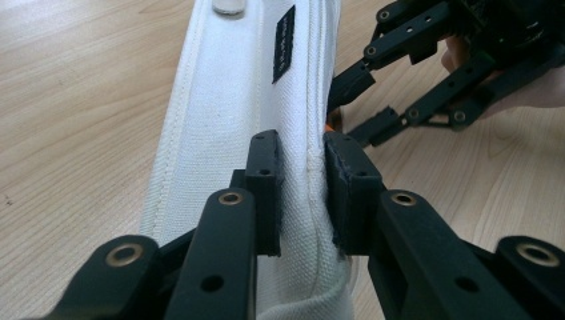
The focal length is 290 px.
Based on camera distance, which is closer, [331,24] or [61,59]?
[331,24]

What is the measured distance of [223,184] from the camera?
170 mm

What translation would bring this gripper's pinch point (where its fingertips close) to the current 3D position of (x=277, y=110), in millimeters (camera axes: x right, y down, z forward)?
(-12, -24, 13)

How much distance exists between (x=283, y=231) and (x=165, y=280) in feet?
0.14

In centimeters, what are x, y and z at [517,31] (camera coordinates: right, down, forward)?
(11.3, -6.2, 13.8)

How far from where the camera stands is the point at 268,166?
0.09 metres

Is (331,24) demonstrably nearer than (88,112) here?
Yes

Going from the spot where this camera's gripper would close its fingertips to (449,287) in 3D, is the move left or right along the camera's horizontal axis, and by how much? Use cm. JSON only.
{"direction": "right", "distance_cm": 1.9}

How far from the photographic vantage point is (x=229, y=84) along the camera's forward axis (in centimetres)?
19.9

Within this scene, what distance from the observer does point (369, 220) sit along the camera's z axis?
83 mm

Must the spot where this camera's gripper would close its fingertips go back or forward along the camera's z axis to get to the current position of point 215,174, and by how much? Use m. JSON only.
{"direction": "forward", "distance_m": 0.061}

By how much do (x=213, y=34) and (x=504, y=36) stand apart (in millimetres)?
182

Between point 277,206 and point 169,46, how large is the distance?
7.25 inches

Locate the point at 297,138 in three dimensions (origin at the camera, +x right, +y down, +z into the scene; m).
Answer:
(0.006, -0.008, 0.107)

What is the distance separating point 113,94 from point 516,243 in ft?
0.70

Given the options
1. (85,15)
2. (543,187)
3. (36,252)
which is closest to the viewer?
(36,252)

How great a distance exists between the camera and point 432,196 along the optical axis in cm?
21.0

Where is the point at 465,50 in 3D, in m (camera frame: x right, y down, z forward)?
(0.113, -0.068, 0.178)

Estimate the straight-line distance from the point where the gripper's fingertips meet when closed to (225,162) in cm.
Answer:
7.8

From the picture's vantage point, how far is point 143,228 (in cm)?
15.0

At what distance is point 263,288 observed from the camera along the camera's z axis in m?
0.10

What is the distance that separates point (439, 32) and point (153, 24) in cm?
20.3

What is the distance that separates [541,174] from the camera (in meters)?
0.25

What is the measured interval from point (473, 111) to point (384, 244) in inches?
4.43

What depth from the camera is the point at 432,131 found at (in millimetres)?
241

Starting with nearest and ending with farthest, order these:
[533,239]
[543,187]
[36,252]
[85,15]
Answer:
[533,239]
[36,252]
[85,15]
[543,187]

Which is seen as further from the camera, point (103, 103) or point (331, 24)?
point (103, 103)
